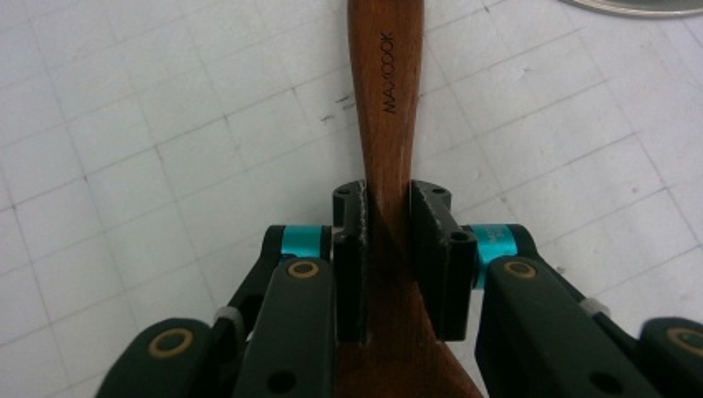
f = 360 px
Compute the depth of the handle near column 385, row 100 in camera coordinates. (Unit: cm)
9.2 centimetres.
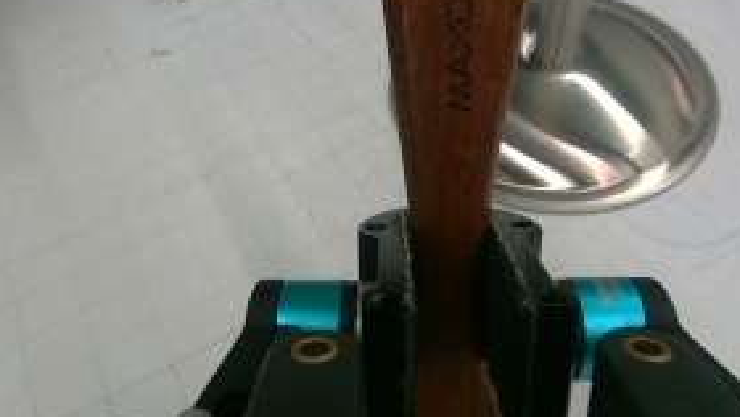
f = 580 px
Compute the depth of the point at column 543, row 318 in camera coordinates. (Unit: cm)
7.1 centimetres.
